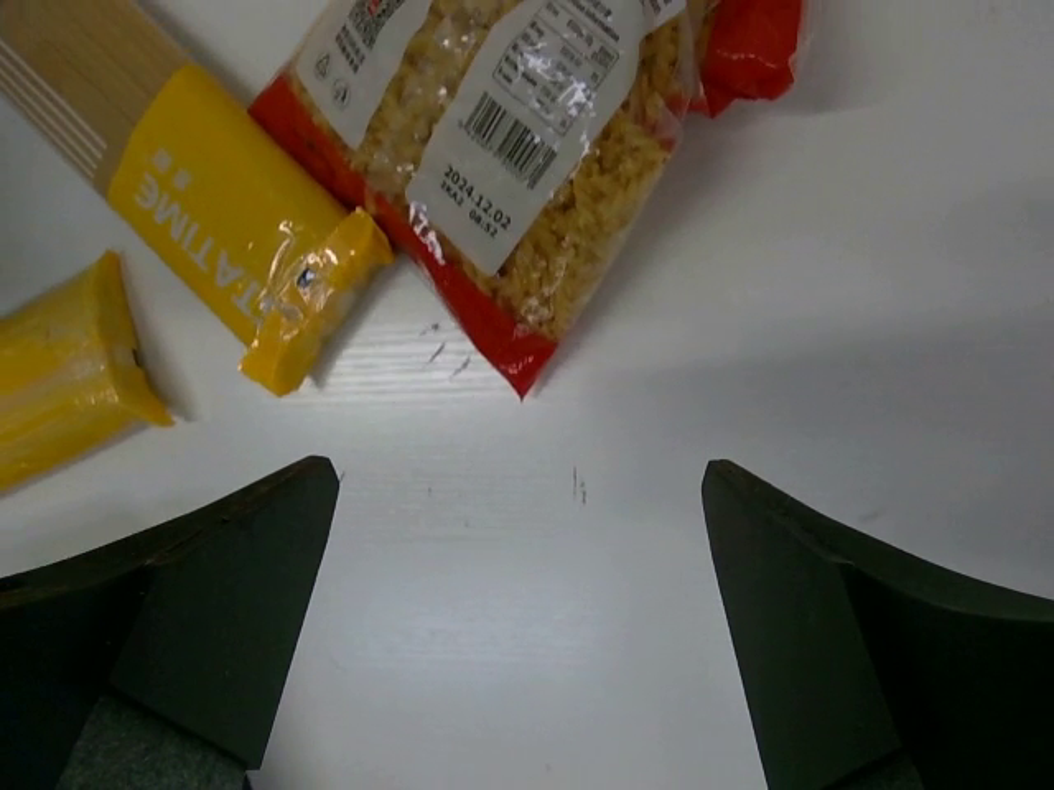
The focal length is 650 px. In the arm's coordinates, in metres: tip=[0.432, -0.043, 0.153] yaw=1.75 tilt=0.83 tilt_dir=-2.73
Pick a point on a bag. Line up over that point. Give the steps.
Bag: pixel (503, 130)
Going straight down, the gripper lands at: (606, 412)
Error right in the picture ≈ -0.026 m
Error up in the picture ≈ 0.100 m
Picture right, in the arm's axes = (cos(yaw), sin(yaw)) = (cos(1.75), sin(1.75)) = (-0.178, 0.984)
Picture up, in the arm's axes = (-sin(yaw), cos(yaw)) = (-0.984, -0.178)
Move = error right × picture right + error up × picture up = -0.026 × (-0.178, 0.984) + 0.100 × (-0.984, -0.178) = (-0.094, -0.043) m
Goal = tip + move = (0.432, -0.043) + (-0.094, -0.043) = (0.338, -0.086) m
Length of the move = √((-0.094)² + (-0.043)²) = 0.103 m
Lined up already (within 0.02 m)? 0.103 ≥ 0.02, so no
